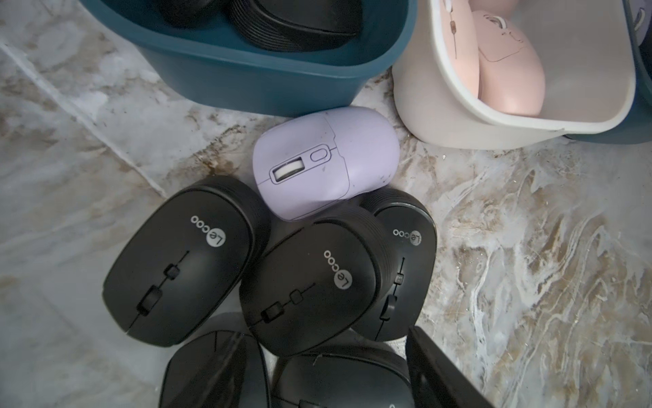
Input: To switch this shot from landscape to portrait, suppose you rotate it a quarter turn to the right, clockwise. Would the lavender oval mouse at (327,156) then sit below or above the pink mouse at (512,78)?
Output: Above.
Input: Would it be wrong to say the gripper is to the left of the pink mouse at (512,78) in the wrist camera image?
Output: No.
